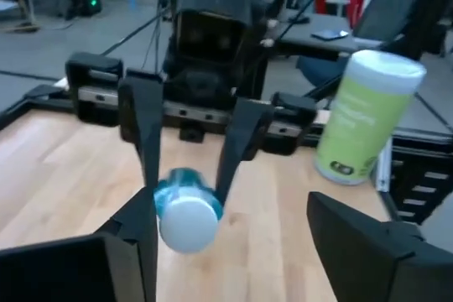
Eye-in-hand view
Query: is the disinfecting wipes canister at (382, 76) thinner than 20 cm across
Result: yes
